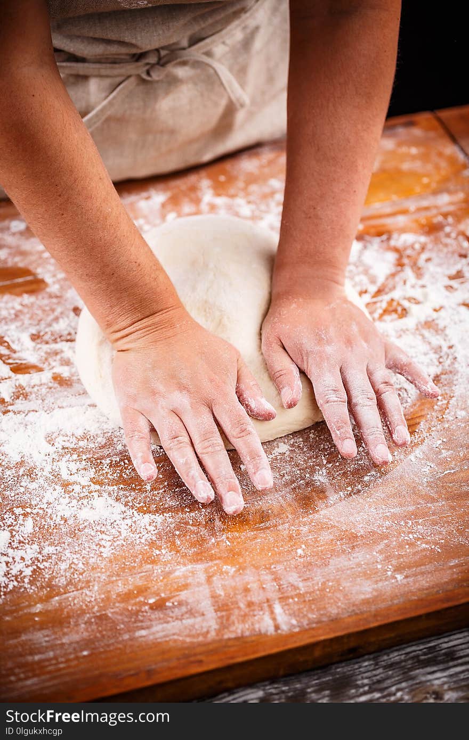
The distance of the white dough at <216, 302> from the point at <199, 138> is about 13 inches.
Comparing the point at <367, 605> with the white dough, the nearer to the camera is the point at <367, 605>.
From the point at <367, 605> to the point at <328, 148> it is 16 inches.
When the point at <199, 138> and the point at <328, 148> are compared by camera distance, the farther is the point at <199, 138>.
